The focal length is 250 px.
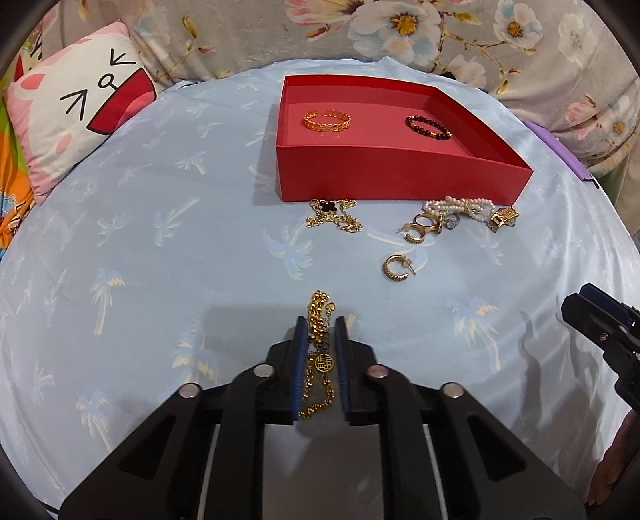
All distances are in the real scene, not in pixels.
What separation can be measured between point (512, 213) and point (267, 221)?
230 mm

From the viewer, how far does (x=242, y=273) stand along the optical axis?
0.149m

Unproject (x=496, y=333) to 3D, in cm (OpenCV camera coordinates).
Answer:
(11.5, 4.8, 12.5)

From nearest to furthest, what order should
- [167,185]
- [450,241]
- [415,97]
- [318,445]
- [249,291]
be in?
[318,445], [249,291], [450,241], [167,185], [415,97]

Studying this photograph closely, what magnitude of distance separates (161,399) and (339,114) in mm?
343

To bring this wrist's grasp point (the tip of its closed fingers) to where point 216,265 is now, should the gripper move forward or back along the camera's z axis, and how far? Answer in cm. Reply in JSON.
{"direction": "forward", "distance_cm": 2.1}

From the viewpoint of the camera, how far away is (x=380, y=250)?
0.162 m

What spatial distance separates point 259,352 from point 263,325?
1.6 centimetres

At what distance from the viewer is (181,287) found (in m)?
0.141

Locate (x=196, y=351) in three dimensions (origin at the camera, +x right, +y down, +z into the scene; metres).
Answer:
(-0.069, 0.051, 0.118)

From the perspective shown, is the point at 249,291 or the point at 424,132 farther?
the point at 424,132

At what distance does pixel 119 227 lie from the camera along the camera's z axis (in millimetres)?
170

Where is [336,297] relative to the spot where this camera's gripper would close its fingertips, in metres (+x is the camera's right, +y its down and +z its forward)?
(0.010, -0.013, 0.011)

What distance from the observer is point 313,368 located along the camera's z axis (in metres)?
0.117

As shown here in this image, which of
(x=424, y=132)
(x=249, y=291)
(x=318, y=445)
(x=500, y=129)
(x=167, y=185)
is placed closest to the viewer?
(x=318, y=445)

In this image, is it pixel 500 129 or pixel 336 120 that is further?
pixel 500 129

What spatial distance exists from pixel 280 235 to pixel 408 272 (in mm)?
89

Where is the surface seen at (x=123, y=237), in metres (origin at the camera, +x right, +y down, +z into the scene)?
(-0.172, -0.020, 0.163)

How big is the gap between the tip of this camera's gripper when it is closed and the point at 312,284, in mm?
26

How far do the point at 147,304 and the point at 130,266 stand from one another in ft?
0.138

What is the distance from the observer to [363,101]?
0.322 m

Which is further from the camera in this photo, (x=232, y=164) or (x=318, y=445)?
(x=232, y=164)

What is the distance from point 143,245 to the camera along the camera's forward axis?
15.9 cm

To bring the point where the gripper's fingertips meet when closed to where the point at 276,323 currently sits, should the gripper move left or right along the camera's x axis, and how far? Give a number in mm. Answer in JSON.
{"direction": "left", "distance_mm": 24}

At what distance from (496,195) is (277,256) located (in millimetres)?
212

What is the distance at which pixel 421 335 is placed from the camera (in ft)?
0.417

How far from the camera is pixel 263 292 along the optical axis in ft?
0.465
